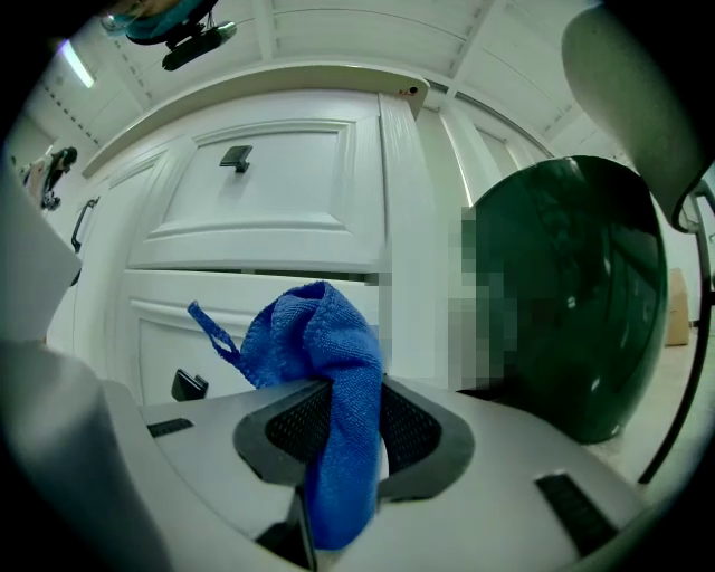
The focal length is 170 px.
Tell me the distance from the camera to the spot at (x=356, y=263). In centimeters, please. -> 12.4 centimeters
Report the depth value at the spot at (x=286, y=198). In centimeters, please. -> 13.3 centimeters
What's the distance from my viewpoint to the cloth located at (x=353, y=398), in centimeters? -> 6.5 centimeters
